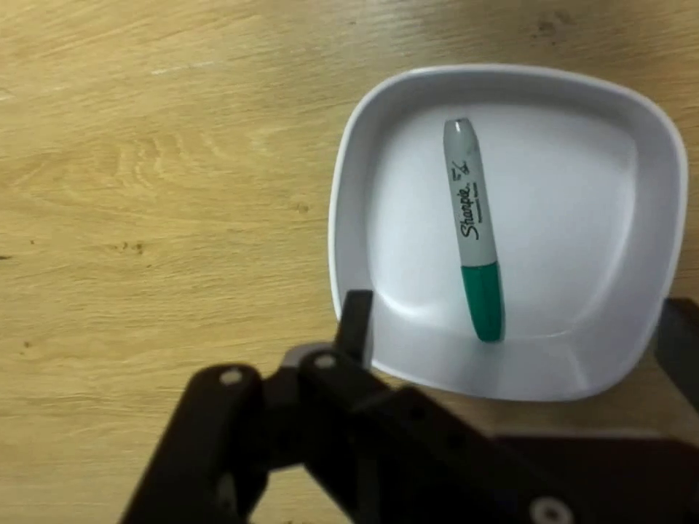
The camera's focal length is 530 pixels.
(1) Determine the physical width of the smooth-looking barrel. Report lengths in centimetres. No need to be exact.
Solution: 2 centimeters
(2) What would the smooth-looking barrel measure tip to tip (centimetres)? No need to be exact.
Solution: 14 centimeters
(3) What's the camera depth reading for the container (centimetres)? No need to be exact.
Solution: 33 centimeters
